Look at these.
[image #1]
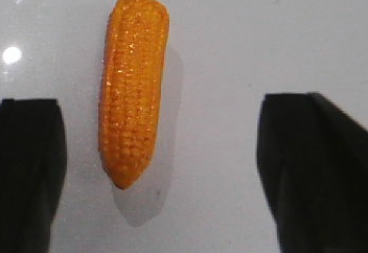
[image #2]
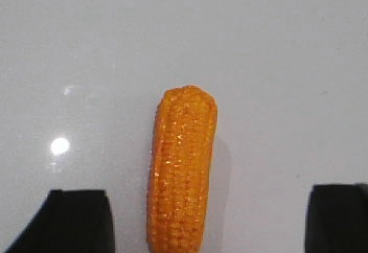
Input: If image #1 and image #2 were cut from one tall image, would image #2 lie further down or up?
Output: Up.
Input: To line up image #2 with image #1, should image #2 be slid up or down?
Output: Up.
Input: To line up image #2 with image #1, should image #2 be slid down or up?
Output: Up.
